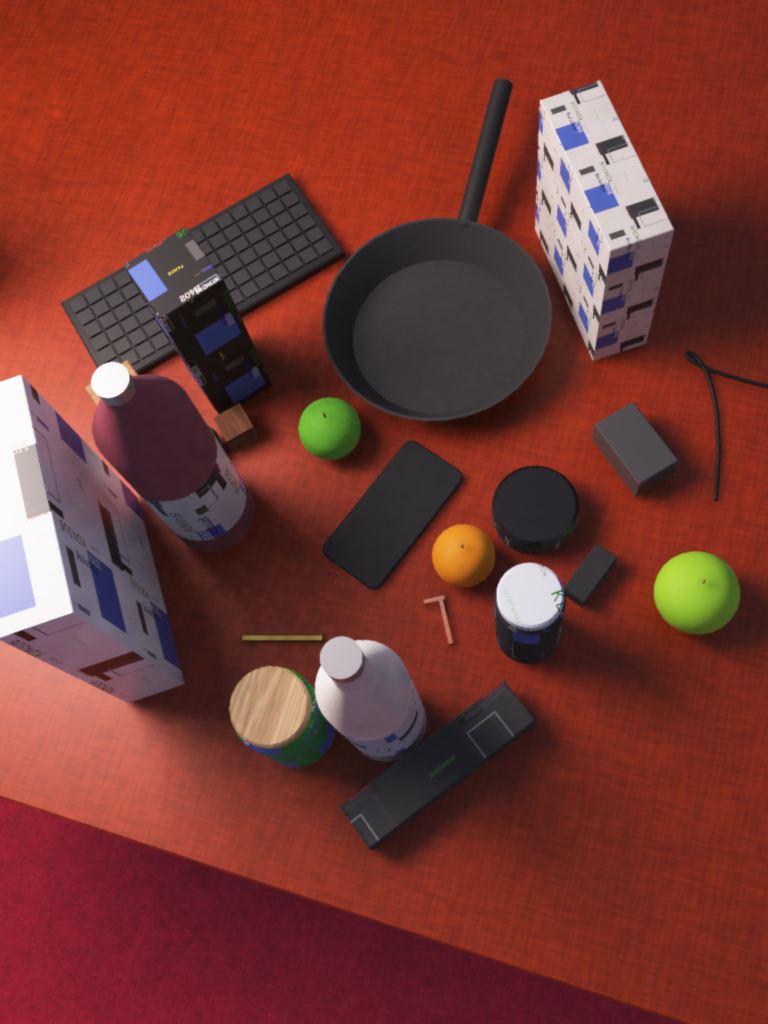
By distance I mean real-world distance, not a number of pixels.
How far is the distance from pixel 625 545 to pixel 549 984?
3.333 ft

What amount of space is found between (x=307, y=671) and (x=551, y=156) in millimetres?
550

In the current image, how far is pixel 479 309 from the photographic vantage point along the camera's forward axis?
45.94 inches

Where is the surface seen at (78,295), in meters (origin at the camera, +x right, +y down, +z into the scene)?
(-0.346, -0.245, 1.218)

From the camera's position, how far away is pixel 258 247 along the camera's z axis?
120.9 centimetres

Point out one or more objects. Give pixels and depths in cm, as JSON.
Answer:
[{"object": "can", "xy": [535, 510], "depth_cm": 105.2}, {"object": "box", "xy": [437, 765], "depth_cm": 97.9}]

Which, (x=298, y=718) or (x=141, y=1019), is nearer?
(x=298, y=718)

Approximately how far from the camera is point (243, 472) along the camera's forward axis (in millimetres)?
1138

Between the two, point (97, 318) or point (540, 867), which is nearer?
point (540, 867)

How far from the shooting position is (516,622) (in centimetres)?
90.1

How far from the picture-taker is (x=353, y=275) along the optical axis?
1.17 metres

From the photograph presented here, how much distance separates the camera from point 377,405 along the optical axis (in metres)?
1.10

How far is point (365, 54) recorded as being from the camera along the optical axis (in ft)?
4.28

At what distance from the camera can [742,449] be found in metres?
1.09

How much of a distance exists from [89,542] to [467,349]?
1.523ft

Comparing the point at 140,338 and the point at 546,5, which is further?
the point at 546,5

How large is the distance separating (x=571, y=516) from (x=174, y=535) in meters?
0.41

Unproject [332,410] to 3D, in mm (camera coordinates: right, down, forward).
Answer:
(-52, -102, 1086)
